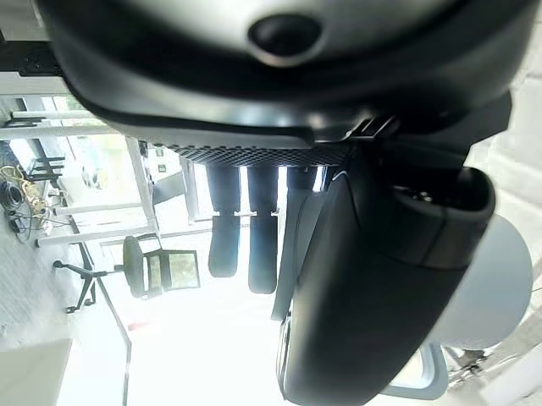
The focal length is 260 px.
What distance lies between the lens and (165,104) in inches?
2.12

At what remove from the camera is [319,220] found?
0.077m

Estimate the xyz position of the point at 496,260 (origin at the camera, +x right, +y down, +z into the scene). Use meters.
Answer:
(0.093, 0.021, 0.112)

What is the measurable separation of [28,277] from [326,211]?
6.817ft

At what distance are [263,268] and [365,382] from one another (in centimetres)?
6.2

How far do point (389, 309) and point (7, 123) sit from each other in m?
2.114

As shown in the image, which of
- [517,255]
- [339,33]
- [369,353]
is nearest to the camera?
[339,33]

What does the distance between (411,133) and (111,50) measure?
6.1 cm

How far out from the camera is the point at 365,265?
6.1 cm

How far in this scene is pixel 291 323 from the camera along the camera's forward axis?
8.7cm

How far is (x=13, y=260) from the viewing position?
1.372 meters

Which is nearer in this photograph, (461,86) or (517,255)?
(461,86)

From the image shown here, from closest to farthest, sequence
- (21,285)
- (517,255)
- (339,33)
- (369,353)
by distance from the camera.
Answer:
(339,33)
(369,353)
(517,255)
(21,285)

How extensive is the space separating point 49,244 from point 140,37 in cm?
222.0

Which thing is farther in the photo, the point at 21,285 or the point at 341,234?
the point at 21,285

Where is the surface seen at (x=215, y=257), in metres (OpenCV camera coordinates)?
(-0.034, 0.022, 0.127)

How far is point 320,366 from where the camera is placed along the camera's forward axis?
0.076m

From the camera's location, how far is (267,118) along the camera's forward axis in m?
0.057

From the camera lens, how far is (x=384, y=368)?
7.4cm

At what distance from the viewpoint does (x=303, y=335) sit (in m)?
0.078

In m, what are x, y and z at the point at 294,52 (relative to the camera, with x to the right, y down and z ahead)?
(0.002, -0.029, 0.047)

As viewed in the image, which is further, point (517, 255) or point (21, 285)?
point (21, 285)

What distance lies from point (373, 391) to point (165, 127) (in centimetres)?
9.3
